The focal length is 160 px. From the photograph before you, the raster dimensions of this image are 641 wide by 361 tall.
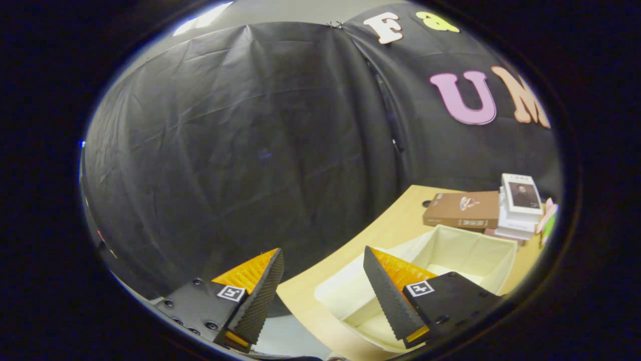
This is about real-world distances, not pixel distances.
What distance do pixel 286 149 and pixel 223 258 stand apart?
0.53 m

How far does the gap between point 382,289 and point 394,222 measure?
0.56 metres

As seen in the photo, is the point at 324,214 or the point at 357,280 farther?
the point at 324,214

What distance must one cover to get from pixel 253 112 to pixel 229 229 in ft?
1.58

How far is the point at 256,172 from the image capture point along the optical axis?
0.53 m

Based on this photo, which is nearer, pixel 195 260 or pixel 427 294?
pixel 427 294

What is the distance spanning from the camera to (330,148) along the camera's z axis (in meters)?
0.68

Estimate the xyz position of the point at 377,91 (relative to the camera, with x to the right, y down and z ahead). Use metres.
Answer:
(0.298, -0.621, 0.744)

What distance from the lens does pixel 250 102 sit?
0.48m

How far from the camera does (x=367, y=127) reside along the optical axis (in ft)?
2.55

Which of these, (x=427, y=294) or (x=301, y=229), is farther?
(x=301, y=229)

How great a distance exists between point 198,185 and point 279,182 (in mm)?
293

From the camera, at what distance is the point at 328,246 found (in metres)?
0.73

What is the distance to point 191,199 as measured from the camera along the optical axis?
412 mm

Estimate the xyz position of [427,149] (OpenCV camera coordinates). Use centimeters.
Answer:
(58.4, -24.2, 77.6)

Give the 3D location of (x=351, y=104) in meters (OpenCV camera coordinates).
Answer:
(0.130, -0.460, 0.700)

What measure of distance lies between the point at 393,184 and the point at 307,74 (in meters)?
0.79

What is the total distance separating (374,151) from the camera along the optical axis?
0.81m

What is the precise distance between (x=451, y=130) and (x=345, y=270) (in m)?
0.88

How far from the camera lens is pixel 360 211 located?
803 mm

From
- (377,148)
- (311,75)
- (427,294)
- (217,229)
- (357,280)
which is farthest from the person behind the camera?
(377,148)

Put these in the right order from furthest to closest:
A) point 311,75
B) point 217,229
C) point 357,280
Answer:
point 311,75 > point 217,229 > point 357,280

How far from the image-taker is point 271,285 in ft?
0.30
